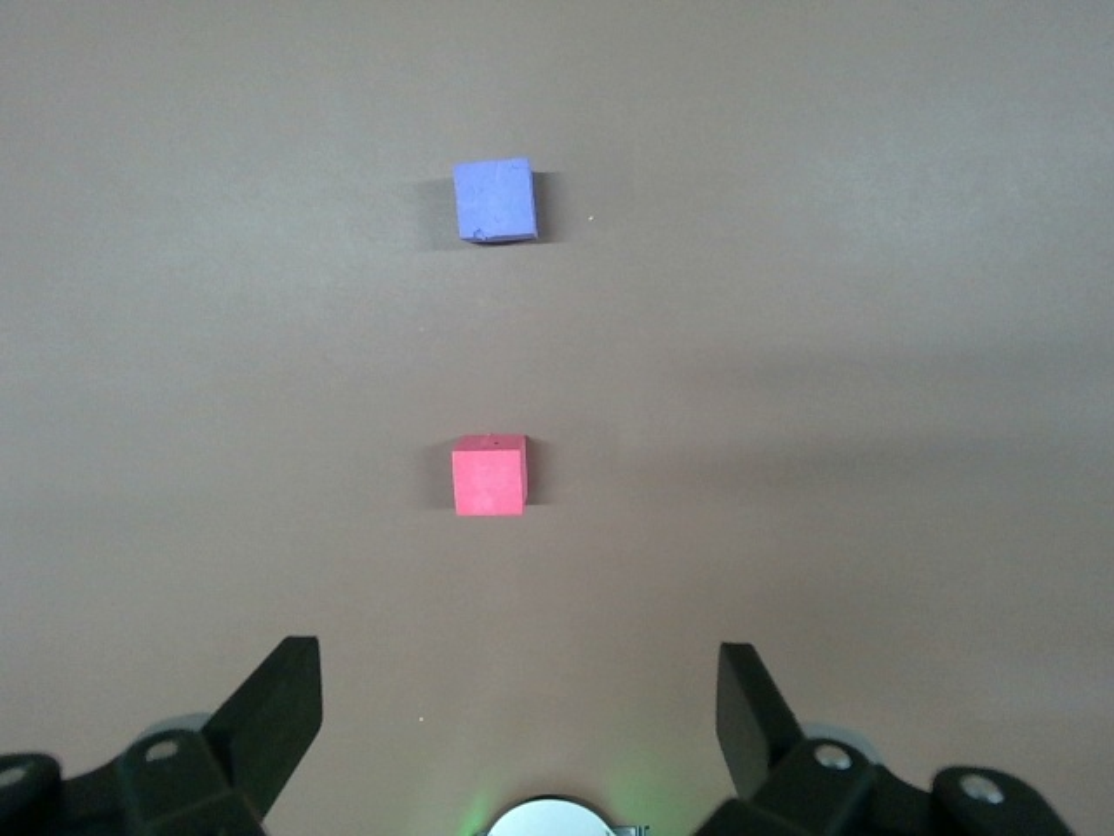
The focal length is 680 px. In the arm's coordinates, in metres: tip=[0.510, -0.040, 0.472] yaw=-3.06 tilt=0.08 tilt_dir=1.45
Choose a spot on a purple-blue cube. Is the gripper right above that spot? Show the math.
Purple-blue cube: pixel (495, 197)
Spot straight below the gripper: (559, 409)
Error right in the picture ≈ -0.045 m
Error up in the picture ≈ 0.181 m
Picture right, in the arm's axes = (cos(yaw), sin(yaw)) = (cos(-3.06), sin(-3.06)) = (-0.997, -0.082)
Picture up, in the arm's axes = (-sin(yaw), cos(yaw)) = (0.082, -0.997)
Move = error right × picture right + error up × picture up = -0.045 × (-0.997, -0.082) + 0.181 × (0.082, -0.997) = (0.060, -0.177) m
New position = tip + move = (0.510, -0.040) + (0.060, -0.177) = (0.570, -0.217) m
Length of the move = √(0.060² + (-0.177)²) = 0.187 m
Lined up (within 0.02 m)? 0.187 ≥ 0.02, so no
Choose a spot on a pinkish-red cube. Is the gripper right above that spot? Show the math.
Pinkish-red cube: pixel (488, 476)
Spot straight below the gripper: (559, 409)
Error right in the picture ≈ -0.062 m
Error up in the picture ≈ -0.050 m
Picture right, in the arm's axes = (cos(yaw), sin(yaw)) = (cos(-3.06), sin(-3.06)) = (-0.997, -0.082)
Picture up, in the arm's axes = (-sin(yaw), cos(yaw)) = (0.082, -0.997)
Move = error right × picture right + error up × picture up = -0.062 × (-0.997, -0.082) + (-0.050) × (0.082, -0.997) = (0.058, 0.055) m
New position = tip + move = (0.510, -0.040) + (0.058, 0.055) = (0.568, 0.015) m
Length of the move = √(0.058² + 0.055²) = 0.080 m
Lined up (within 0.02 m)? 0.080 ≥ 0.02, so no
